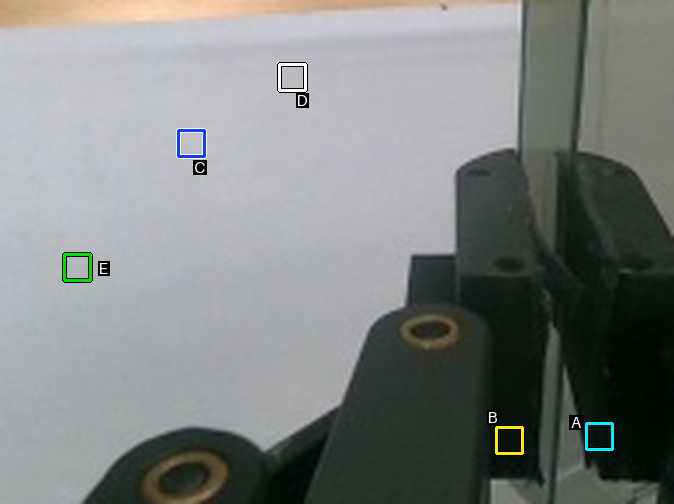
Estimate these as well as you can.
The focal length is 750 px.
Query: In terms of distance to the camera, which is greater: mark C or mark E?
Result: mark C
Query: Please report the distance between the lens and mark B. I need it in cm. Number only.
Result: 8.4
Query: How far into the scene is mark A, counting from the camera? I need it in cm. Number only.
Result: 8.3
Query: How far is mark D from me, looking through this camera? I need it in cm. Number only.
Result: 24.0
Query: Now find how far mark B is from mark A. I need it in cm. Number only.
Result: 1.0
